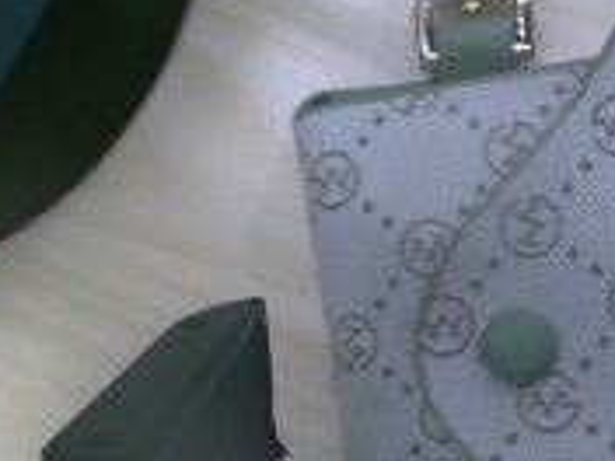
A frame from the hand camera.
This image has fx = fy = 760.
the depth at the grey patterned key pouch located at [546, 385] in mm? About 98 millimetres from the camera.
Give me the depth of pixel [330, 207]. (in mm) Pixel [330, 207] sits about 116 millimetres away.
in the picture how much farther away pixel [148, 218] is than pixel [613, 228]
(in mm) About 49 millimetres.
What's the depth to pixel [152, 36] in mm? Close to 140 millimetres.
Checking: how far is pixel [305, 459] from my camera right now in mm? Maybe 136 millimetres.
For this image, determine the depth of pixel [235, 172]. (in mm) Estimated at 142 millimetres.
